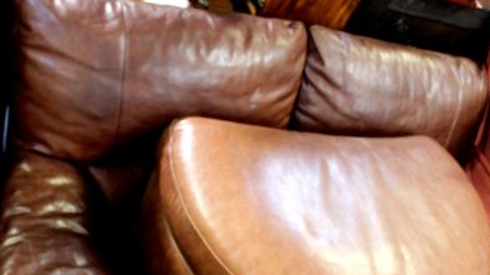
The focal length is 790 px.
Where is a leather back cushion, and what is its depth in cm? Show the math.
Location: (141, 69)
Opposite edges: (16, 69), (301, 66)
Apparent size = sqrt((301 - 16)**2 + (69 - 66)**2) = 285 px
True size ~ 76.3 cm
Depth = focal length * true size / apparent size = 790 * 76.3 / 285 = 211.5 cm
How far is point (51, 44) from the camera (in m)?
2.015
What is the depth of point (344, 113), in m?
2.418
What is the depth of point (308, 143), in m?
2.194
